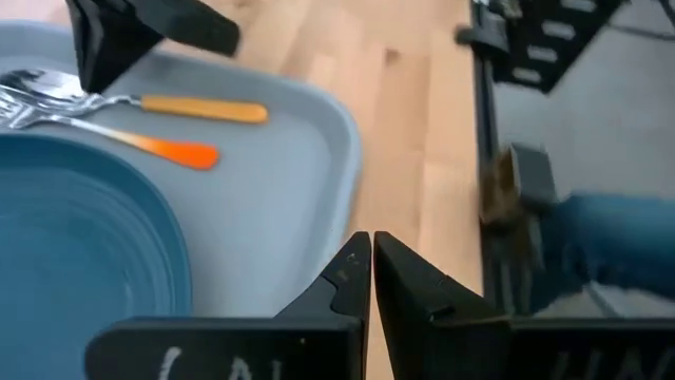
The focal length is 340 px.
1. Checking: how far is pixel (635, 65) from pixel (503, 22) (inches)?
About 73.0 inches apart.
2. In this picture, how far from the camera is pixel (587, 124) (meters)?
Looks like 1.524 meters.
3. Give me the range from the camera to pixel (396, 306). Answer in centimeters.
About 7.9 centimeters from the camera.
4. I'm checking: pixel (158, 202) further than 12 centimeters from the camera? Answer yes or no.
Yes.
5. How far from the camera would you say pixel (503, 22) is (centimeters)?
Roughly 55.5 centimeters from the viewpoint.
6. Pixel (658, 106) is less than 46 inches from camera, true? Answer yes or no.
No.
